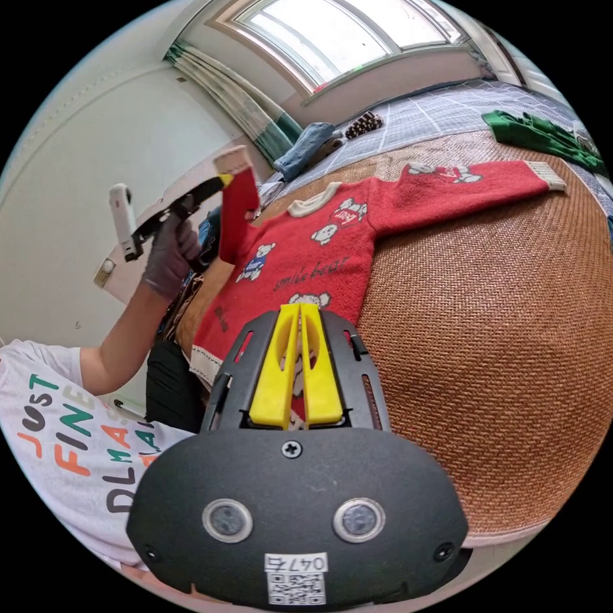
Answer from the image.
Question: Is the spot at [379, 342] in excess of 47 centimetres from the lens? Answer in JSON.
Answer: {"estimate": false}

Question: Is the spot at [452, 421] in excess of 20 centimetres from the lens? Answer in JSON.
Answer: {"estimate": false}

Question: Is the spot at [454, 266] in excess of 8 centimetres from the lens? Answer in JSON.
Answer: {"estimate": true}

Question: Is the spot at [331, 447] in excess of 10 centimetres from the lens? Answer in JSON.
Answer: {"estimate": false}

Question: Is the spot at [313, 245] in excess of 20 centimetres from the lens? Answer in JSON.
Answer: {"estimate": true}

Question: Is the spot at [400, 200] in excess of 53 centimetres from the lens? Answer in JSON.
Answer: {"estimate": false}

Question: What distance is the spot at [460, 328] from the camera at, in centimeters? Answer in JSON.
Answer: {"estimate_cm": 14}

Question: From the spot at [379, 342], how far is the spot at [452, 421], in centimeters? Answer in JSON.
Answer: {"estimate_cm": 11}

